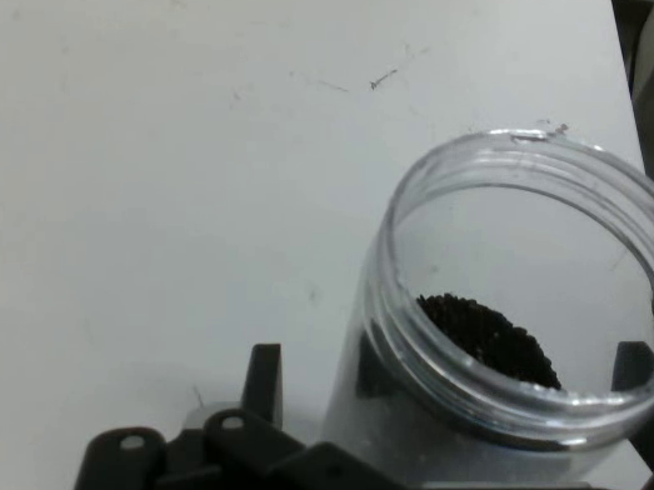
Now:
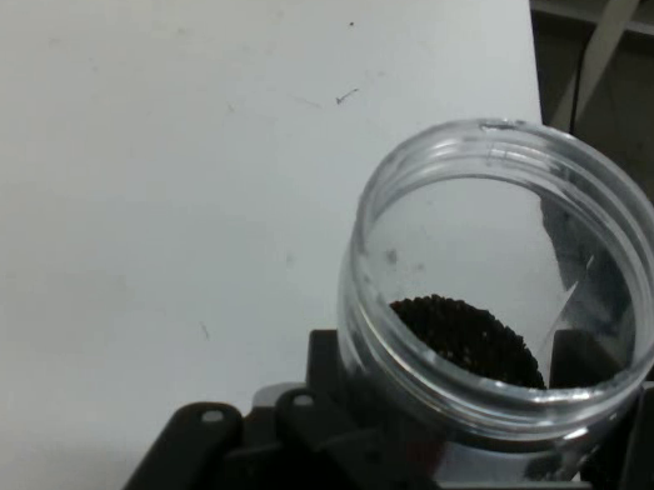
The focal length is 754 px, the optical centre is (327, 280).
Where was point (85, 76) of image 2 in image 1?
[51, 57]
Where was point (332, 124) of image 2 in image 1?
[364, 114]
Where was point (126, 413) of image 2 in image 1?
out of view
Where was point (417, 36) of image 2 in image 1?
[468, 4]
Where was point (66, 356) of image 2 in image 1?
[7, 434]
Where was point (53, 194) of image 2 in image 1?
[1, 209]
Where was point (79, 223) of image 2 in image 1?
[34, 247]
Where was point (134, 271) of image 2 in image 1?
[104, 312]
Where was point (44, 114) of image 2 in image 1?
out of view
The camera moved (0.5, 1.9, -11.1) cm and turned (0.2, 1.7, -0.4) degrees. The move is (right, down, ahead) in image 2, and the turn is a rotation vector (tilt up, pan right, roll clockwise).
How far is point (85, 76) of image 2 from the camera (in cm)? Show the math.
Match in image 1: (51, 57)
Lens distortion: small
Corrected for the turn = (51, 57) rotated by (-0.2, -1.7, 0.4) degrees = (27, 55)
Parallax in x = 27 − 85 = -58 px
Pixels from centre = 27 − 327 = -300 px
Depth = (focal length × move right − pixels from centre × move ahead) ÷ parallax = (754 × 0.5 − (-300) × (-11.1)) ÷ (-58) = (377 − 3330) ÷ (-58) = -2953 ÷ (-58) = 50.9 cm
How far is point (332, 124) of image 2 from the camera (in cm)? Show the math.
Match in image 1: (364, 114)
Lens distortion: small
Corrected for the turn = (364, 114) rotated by (-0.2, -1.7, 0.4) degrees = (343, 117)
Parallax in x = 343 − 332 = 11 px
Pixels from centre = 343 − 327 = 16 px
Depth = (focal length × move right − pixels from centre × move ahead) ÷ parallax = (754 × 0.5 − 16 × (-11.1)) ÷ 11 = (377 − (-177.6)) ÷ 11 = 554.6 ÷ 11 = 50.4 cm
